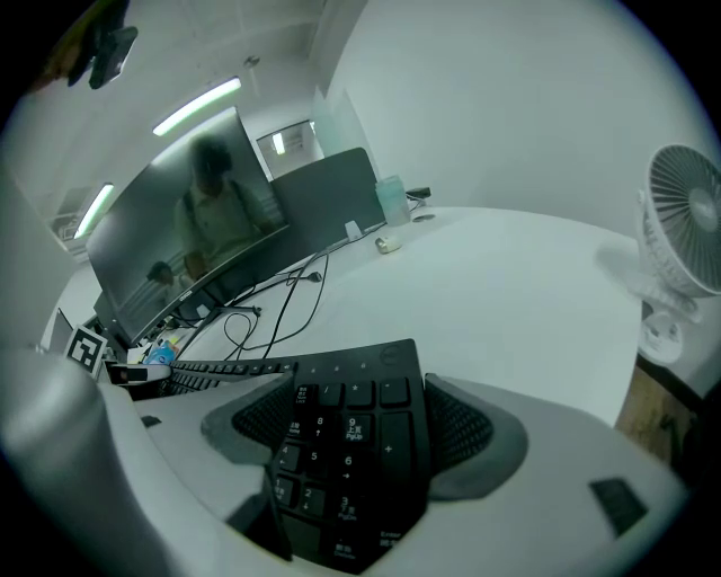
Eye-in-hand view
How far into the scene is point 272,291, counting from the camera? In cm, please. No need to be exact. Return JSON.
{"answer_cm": 41}

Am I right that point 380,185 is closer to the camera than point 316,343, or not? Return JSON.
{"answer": false}

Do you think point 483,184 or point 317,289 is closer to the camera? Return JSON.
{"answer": "point 317,289"}

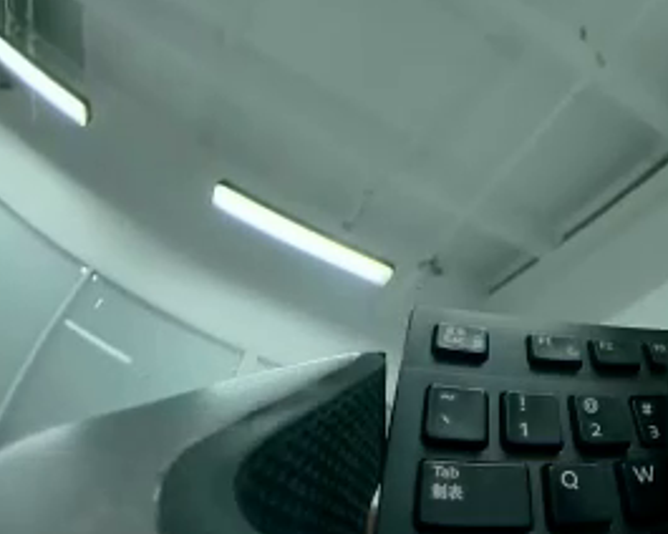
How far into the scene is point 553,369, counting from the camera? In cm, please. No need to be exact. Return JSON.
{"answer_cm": 10}

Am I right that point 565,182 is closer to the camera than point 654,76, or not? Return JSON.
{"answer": false}

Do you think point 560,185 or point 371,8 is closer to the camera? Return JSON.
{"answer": "point 371,8"}

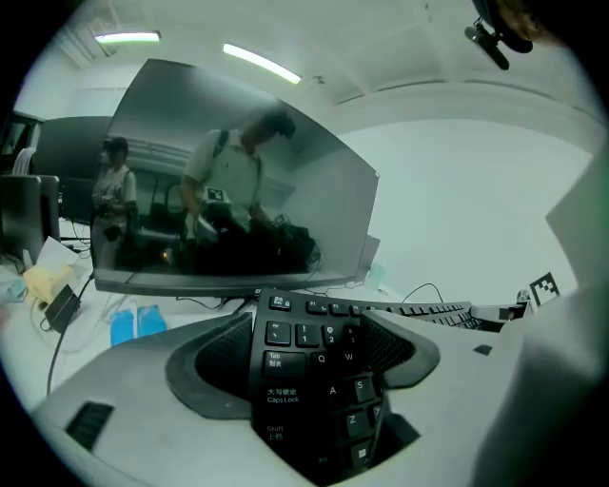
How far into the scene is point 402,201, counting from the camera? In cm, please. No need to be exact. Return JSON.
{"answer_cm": 128}

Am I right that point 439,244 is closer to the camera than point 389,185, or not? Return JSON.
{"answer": true}

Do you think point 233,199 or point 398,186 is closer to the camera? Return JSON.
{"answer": "point 233,199"}

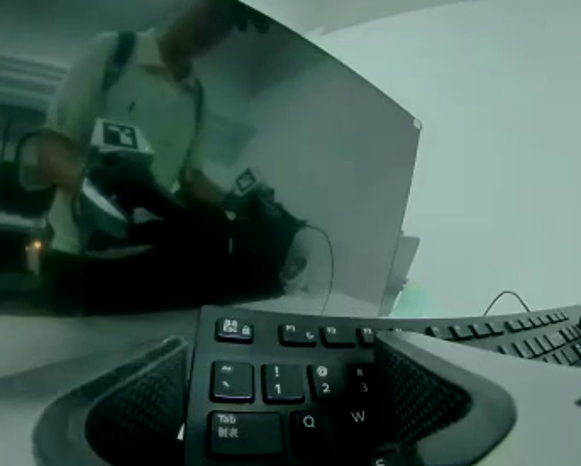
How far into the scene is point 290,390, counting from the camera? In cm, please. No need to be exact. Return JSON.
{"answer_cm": 9}

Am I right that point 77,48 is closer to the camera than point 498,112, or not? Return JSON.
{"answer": true}

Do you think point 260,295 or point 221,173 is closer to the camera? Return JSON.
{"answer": "point 221,173"}

